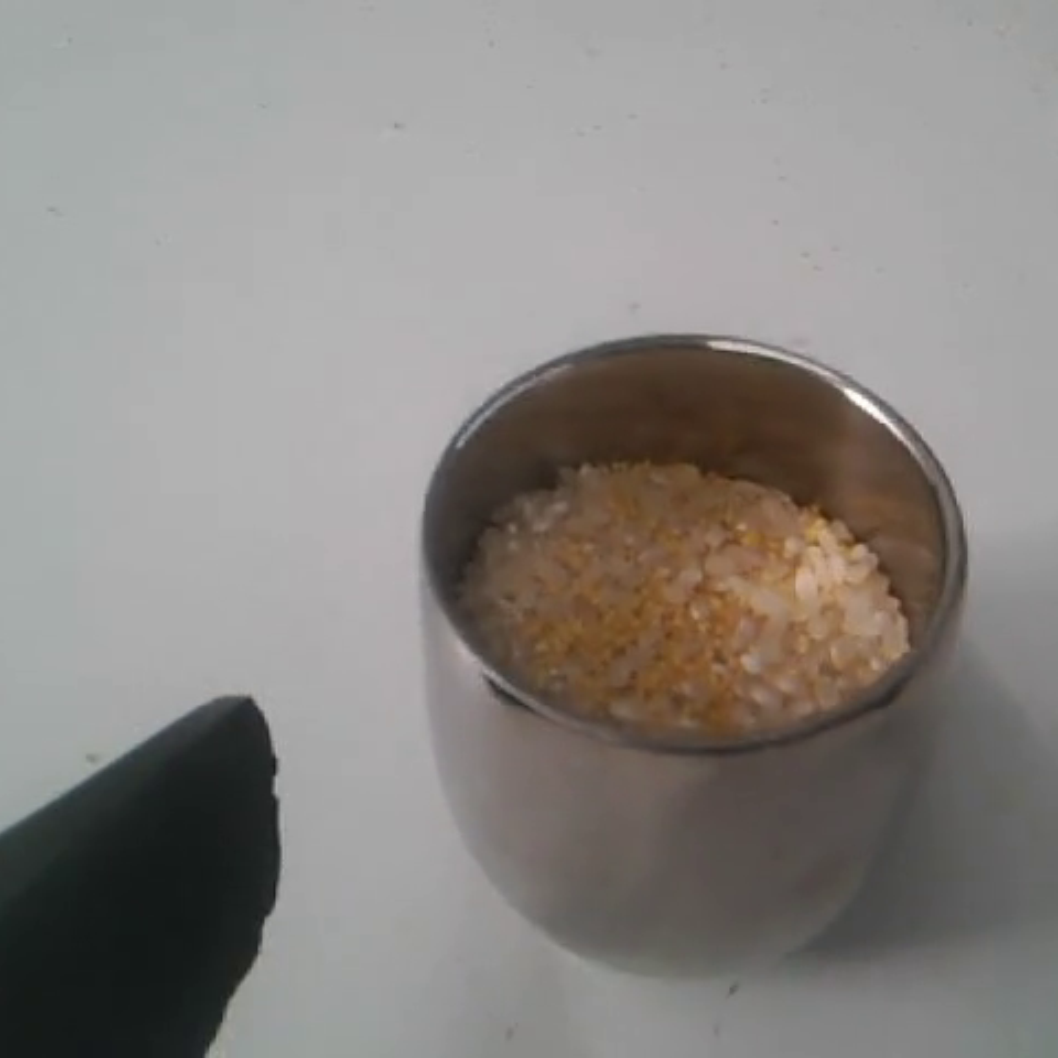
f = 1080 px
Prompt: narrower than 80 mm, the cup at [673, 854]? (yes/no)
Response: yes

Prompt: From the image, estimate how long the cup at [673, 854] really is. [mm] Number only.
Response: 86

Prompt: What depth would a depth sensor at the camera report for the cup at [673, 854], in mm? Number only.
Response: 123

